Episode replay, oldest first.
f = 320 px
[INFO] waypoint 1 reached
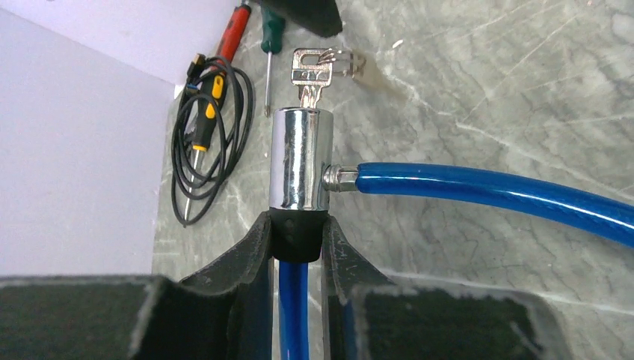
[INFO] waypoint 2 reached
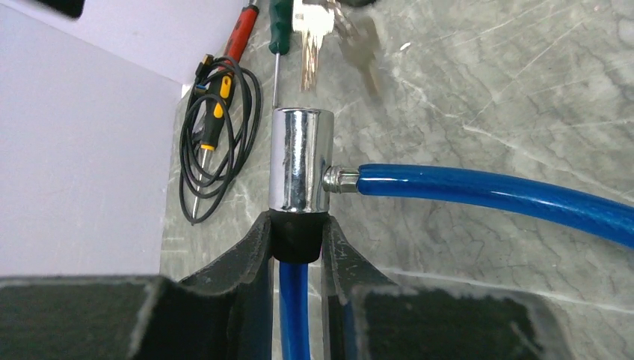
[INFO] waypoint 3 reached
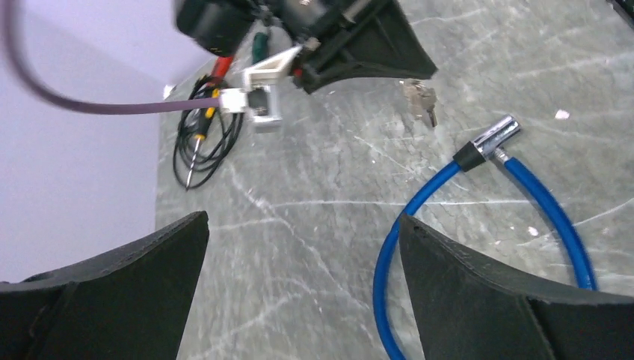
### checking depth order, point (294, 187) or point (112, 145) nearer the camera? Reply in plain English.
It's point (294, 187).

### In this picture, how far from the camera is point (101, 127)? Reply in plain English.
Its depth is about 61.9 centimeters.

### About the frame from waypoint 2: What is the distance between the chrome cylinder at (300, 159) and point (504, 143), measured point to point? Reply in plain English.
11.2 centimeters or so.

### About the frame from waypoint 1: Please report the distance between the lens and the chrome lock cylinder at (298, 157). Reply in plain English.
12.1 centimeters.

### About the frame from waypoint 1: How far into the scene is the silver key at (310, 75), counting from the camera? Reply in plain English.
Depth: 12.9 centimeters.

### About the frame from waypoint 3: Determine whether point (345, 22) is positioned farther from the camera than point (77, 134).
No

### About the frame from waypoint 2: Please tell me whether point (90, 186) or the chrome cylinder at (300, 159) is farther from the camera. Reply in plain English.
I think point (90, 186).

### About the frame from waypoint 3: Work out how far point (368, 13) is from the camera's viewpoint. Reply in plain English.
The camera is 26.5 centimeters from point (368, 13).

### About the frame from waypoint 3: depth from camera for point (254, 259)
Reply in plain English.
Roughly 44.7 centimeters.

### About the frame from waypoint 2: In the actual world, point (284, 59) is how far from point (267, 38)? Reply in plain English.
About 6.7 centimeters apart.

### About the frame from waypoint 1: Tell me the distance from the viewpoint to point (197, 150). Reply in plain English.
Depth: 41.1 centimeters.

